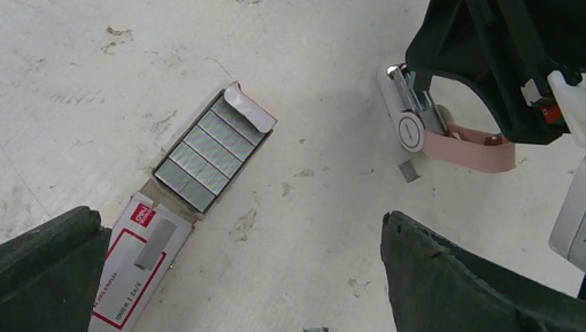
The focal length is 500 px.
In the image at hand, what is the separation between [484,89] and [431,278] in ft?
0.482

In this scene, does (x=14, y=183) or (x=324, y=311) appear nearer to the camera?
(x=14, y=183)

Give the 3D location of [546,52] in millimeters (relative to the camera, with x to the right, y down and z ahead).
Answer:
(94, -42, 190)

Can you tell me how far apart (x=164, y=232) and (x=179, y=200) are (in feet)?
0.090

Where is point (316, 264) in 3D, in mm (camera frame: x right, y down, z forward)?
(13, 59, 298)

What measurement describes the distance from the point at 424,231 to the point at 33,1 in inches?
10.28

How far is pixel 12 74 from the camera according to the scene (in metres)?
0.262

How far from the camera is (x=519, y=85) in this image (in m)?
0.209

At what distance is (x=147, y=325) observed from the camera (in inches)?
10.18

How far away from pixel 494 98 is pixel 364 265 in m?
0.133

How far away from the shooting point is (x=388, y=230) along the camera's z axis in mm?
144

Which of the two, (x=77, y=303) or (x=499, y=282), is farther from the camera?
(x=77, y=303)

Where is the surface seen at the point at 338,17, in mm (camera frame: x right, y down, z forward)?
(30, -101, 342)

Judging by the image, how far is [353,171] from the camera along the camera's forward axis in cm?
32.0

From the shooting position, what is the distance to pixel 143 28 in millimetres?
293

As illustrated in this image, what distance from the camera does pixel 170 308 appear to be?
26.4 centimetres

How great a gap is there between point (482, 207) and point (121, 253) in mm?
238

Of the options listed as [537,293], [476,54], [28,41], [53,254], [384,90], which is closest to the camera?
[537,293]

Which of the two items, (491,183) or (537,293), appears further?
(491,183)

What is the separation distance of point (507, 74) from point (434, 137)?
3.51 inches

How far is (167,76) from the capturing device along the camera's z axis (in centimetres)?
29.2

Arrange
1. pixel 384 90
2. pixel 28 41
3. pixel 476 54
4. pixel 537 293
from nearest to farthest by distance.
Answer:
1. pixel 537 293
2. pixel 476 54
3. pixel 28 41
4. pixel 384 90

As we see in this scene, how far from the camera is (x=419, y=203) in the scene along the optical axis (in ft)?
1.088
